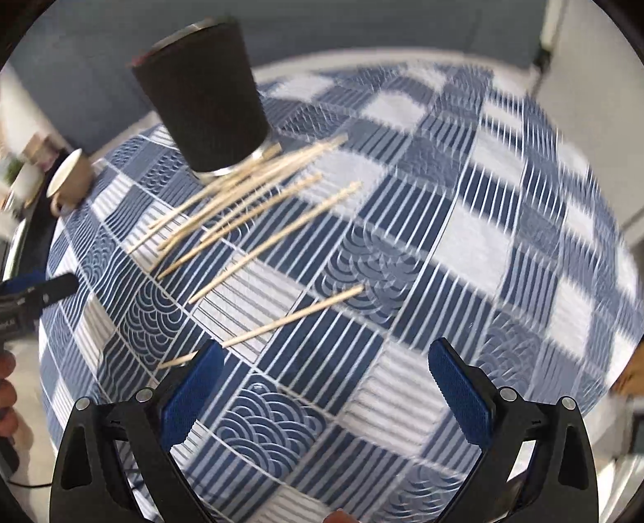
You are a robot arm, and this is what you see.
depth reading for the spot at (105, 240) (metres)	0.245
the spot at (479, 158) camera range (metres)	0.245
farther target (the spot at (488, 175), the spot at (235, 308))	spot at (488, 175)
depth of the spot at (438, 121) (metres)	0.274
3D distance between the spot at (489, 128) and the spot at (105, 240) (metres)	0.549
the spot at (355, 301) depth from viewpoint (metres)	0.195
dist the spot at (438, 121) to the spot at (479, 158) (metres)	0.076
